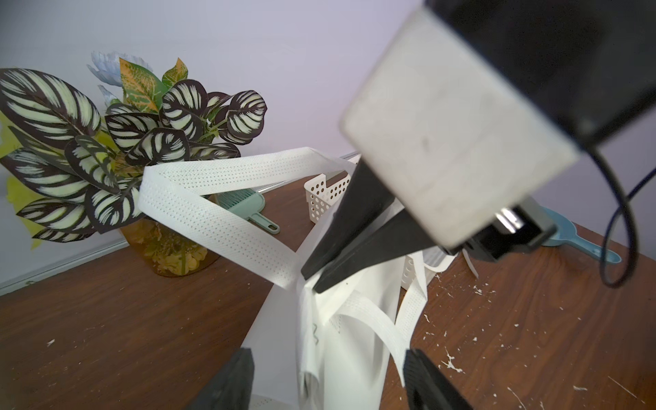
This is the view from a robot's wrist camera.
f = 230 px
end effector centering move for the bag at [304, 368] = 1 cm left and 1 cm down
